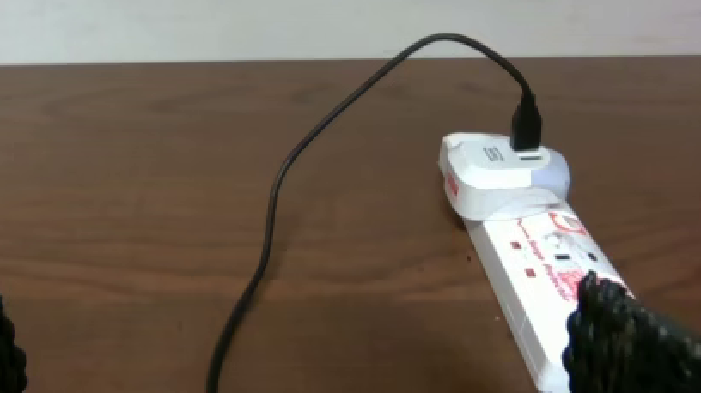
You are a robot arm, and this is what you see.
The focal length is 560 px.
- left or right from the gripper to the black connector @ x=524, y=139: Right
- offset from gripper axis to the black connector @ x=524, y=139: Right: 15 cm, then down: 7 cm
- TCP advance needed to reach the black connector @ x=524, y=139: 24 cm
